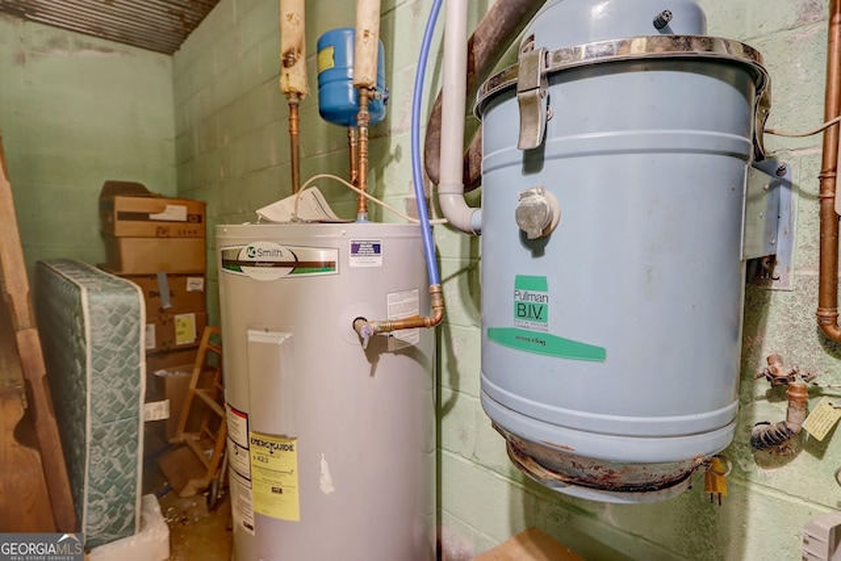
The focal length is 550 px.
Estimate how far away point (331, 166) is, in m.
1.693
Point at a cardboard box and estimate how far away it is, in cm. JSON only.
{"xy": [149, 213], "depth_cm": 235.9}
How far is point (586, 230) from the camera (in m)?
0.751
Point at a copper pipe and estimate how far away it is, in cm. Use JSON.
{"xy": [363, 153], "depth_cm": 132.3}
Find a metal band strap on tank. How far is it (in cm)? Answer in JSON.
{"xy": [648, 51], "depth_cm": 71.2}
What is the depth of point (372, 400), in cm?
114.4
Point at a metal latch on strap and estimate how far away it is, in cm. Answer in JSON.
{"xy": [532, 97], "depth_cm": 76.4}
